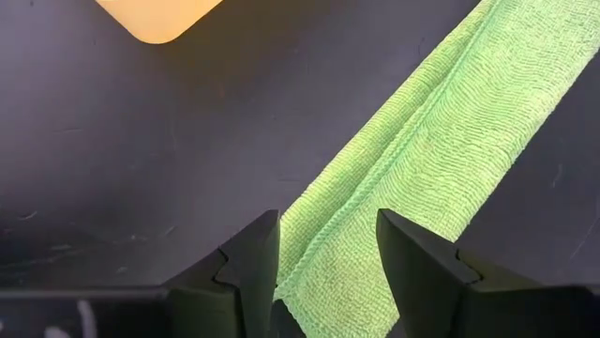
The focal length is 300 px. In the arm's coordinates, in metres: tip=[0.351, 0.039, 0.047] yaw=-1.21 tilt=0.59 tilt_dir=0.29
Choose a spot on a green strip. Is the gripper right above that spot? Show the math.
Green strip: pixel (309, 281)
Going straight down, the gripper lands at: (316, 232)
Gap right in the image ≈ -0.003 m
Gap up in the image ≈ -0.026 m
Image right, in the arm's axes = (cos(yaw), sin(yaw)) = (cos(-1.21), sin(-1.21)) = (0.353, -0.936)
Image up, in the arm's axes = (-sin(yaw), cos(yaw)) = (0.936, 0.353)
Move = gap right · image right + gap up · image up = -0.003 · (0.353, -0.936) + (-0.026) · (0.936, 0.353) = (-0.025, -0.006) m
Goal = tip + move = (0.351, 0.039) + (-0.025, -0.006) = (0.326, 0.033) m
Distance to move = √((-0.025)² + (-0.006)²) = 0.026 m
Lined up (within 0.02 m)? 0.026 ≥ 0.02, so no
